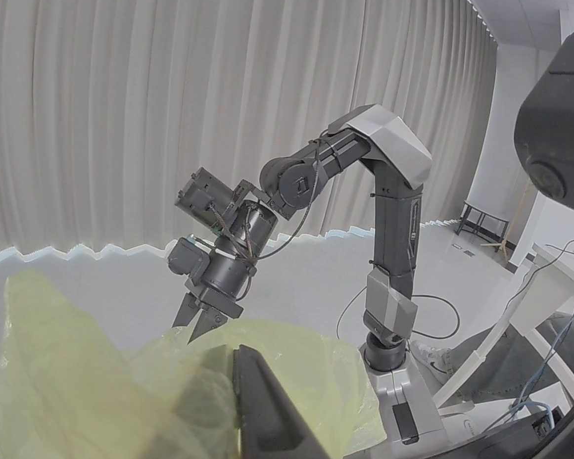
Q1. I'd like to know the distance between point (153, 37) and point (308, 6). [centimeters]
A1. They're about 86.0 cm apart.

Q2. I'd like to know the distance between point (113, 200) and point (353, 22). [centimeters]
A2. They're about 173.9 cm apart.

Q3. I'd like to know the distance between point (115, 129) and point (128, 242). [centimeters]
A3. They're about 63.9 cm apart.

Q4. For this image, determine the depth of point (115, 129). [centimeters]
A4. It's about 99.5 cm away.

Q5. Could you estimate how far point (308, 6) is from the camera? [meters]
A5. The camera is 1.152 m from point (308, 6).

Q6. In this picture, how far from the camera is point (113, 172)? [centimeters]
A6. Around 107.9 cm.

